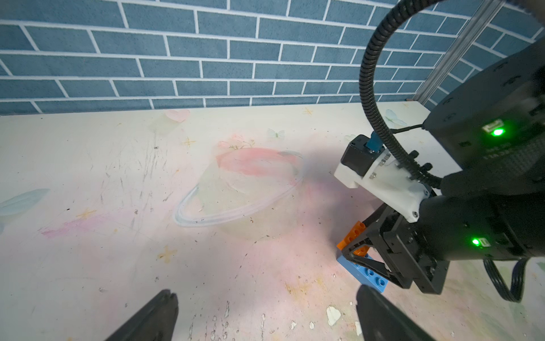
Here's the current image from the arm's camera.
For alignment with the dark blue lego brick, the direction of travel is right.
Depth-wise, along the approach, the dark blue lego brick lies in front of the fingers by 10.1 cm.
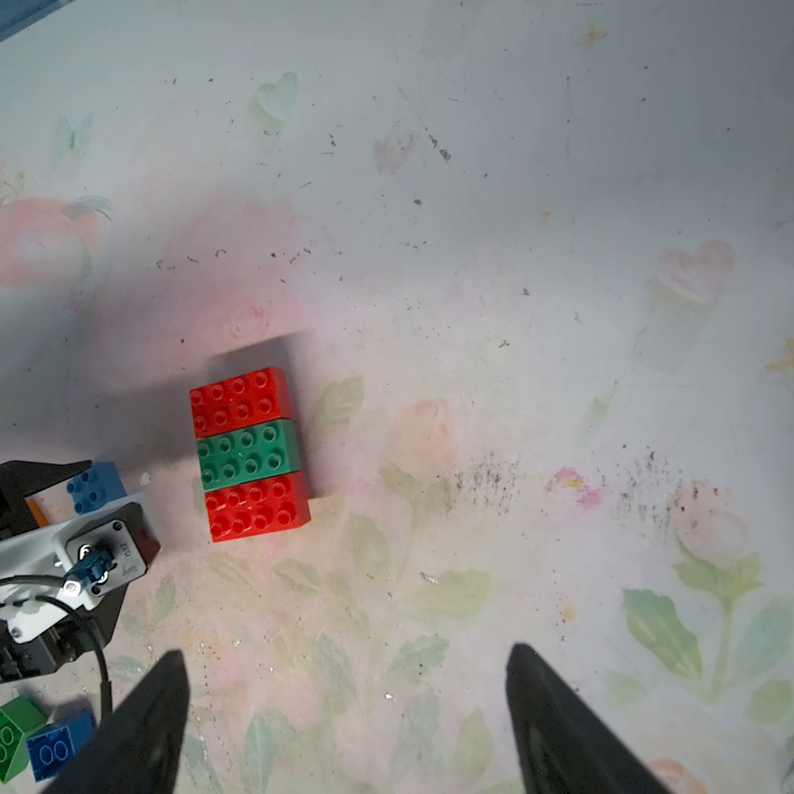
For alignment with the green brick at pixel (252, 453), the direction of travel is left.
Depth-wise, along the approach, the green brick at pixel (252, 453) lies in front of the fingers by 18.3 cm.
